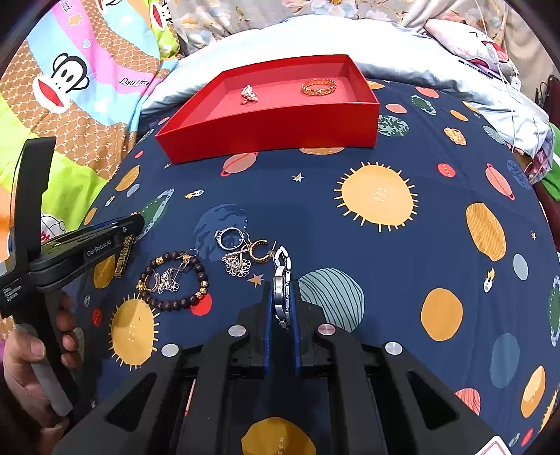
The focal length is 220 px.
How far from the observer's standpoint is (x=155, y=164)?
10.41 inches

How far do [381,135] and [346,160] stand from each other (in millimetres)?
64

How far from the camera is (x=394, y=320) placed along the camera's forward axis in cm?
11.3

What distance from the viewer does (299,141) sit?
0.655 ft

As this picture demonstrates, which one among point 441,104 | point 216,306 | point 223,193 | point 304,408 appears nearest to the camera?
point 304,408

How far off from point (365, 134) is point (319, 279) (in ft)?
0.46

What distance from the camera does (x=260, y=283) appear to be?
0.14m

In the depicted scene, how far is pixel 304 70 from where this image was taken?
308 mm

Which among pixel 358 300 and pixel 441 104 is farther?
pixel 441 104

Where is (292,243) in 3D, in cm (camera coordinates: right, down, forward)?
(0.8, 0.5, 15.5)

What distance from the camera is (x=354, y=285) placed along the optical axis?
13.1 cm

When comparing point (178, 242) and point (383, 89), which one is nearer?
point (178, 242)

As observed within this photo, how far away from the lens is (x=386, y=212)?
0.497 ft

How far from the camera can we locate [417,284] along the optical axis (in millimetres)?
120

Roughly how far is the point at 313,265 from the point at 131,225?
0.18 meters

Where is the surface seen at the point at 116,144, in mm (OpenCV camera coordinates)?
(-373, -206, 352)

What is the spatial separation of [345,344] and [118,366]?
19.2 centimetres

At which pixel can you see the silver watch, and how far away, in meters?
(281, 290), 0.110 meters
